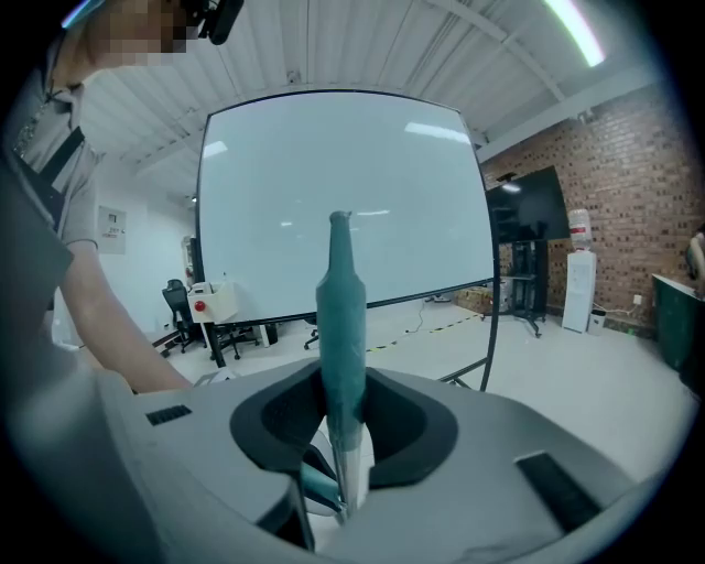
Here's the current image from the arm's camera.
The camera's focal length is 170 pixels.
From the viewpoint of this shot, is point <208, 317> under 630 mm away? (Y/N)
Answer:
Y
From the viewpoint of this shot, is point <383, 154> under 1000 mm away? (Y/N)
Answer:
Y
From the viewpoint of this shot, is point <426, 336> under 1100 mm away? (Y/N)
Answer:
N
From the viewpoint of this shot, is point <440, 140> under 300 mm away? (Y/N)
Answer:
N
